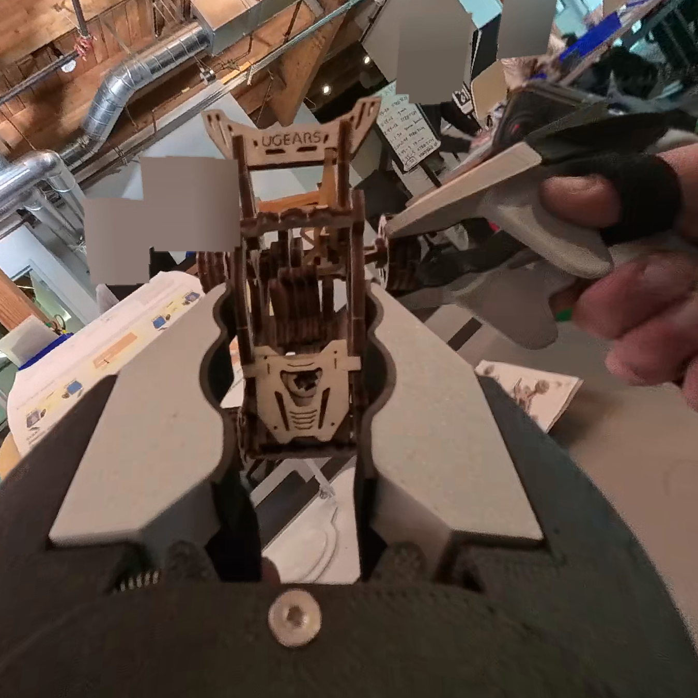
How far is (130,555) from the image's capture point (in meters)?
0.059

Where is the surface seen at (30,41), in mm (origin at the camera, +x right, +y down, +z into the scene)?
(-2081, -1997, 2341)

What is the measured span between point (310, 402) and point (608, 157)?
141 millimetres

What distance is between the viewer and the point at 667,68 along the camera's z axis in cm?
358.0

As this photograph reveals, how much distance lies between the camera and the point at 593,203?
15.7 cm

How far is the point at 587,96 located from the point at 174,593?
28.9 cm

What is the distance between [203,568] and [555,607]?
4.6cm

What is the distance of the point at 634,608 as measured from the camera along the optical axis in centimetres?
6.1

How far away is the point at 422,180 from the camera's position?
9.150 ft

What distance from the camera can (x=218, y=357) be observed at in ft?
0.319

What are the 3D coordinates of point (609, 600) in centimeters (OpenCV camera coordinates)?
(3.3, 3.2, 6.1)

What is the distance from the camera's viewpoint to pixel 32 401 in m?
0.450

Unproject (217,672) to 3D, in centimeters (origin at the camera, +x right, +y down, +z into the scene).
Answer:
(-1.5, 3.5, 4.5)

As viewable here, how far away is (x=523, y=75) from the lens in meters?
2.898

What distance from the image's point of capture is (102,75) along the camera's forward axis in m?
3.508

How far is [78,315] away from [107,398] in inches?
167.93
